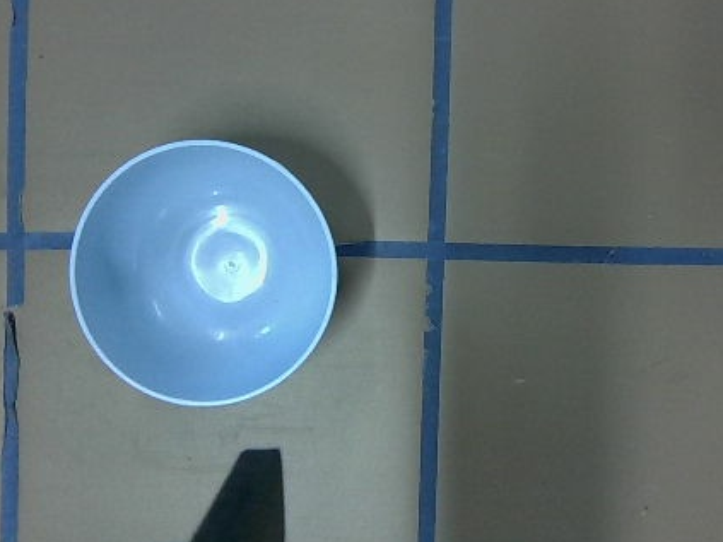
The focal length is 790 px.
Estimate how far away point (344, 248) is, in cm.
46.1
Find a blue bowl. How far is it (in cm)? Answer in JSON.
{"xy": [202, 272], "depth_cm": 45.3}
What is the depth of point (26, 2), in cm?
45.5
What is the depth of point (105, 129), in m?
0.458
